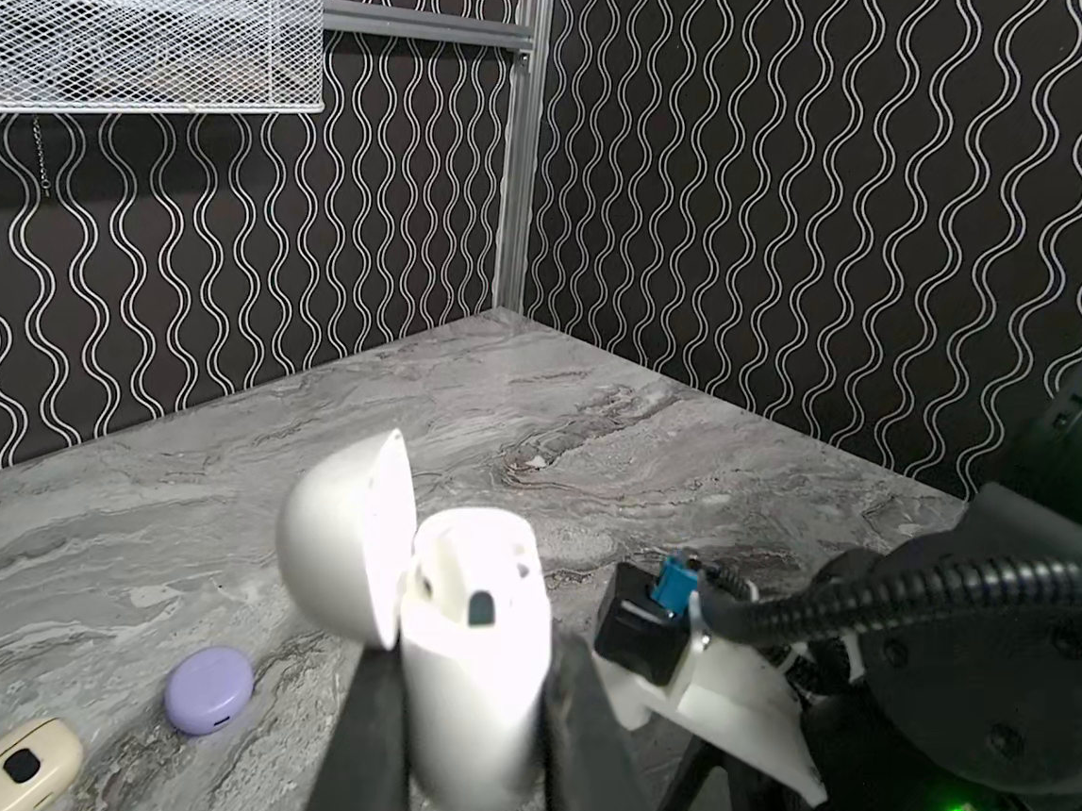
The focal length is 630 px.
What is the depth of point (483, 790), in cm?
7.9
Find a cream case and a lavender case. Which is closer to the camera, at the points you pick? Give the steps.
Cream case: pixel (16, 780), depth ≈ 32.2 cm
Lavender case: pixel (207, 690), depth ≈ 38.0 cm
Comparison: 32.2 < 38.0
Answer: cream case
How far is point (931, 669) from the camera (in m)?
0.168
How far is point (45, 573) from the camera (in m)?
0.471
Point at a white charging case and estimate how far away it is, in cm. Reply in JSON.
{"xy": [478, 704], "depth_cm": 7.8}
